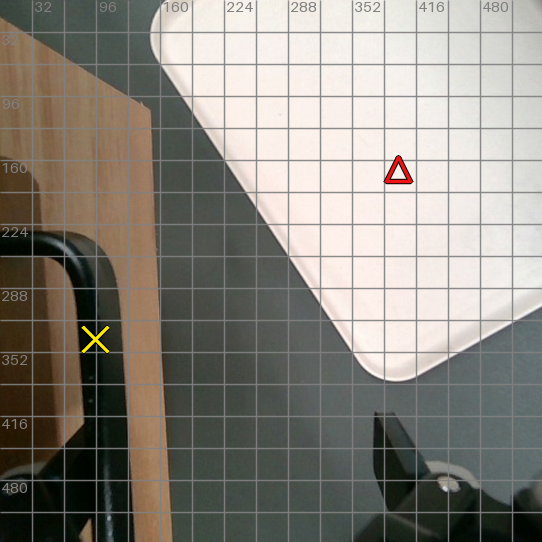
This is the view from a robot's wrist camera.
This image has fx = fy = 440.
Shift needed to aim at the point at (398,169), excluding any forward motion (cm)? 11.5 cm to the right, 11.1 cm up
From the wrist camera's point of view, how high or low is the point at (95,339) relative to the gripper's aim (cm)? 3.9 cm up
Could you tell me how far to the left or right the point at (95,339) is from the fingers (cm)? 3.7 cm to the left
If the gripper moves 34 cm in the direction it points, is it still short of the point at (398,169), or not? no
